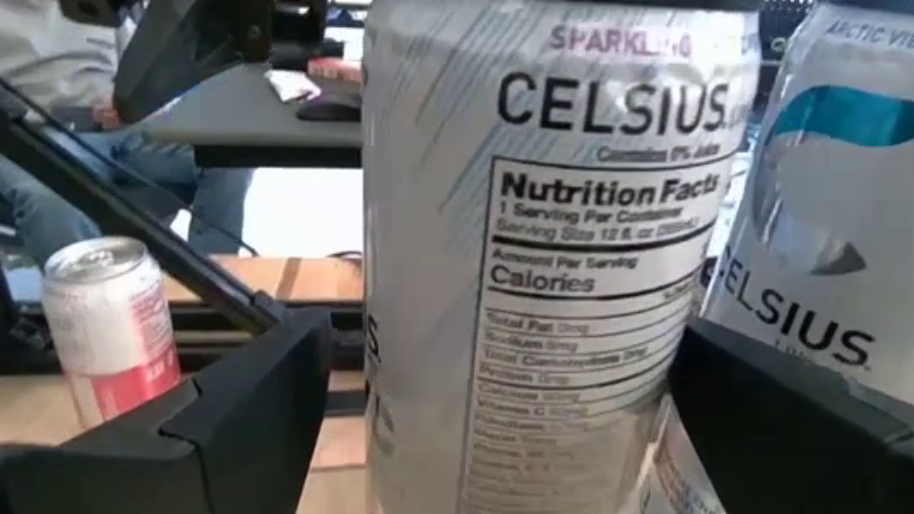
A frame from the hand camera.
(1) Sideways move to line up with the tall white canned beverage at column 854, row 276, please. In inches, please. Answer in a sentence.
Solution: I need to move sideways to line up with the tall white canned beverage at column 854, row 276, and the move is 2.1 in right.
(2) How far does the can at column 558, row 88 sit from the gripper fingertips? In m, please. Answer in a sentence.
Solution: The can at column 558, row 88 lies roughly 0.059 m from the fingertips.
